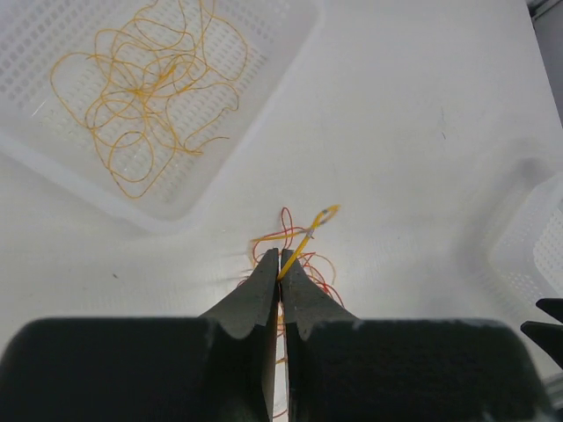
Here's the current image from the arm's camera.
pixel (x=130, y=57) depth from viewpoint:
43.6cm
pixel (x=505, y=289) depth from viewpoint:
53.8cm
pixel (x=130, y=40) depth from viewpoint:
44.0cm
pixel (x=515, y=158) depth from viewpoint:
59.6cm
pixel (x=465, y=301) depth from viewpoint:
51.6cm
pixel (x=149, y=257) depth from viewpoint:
41.7cm
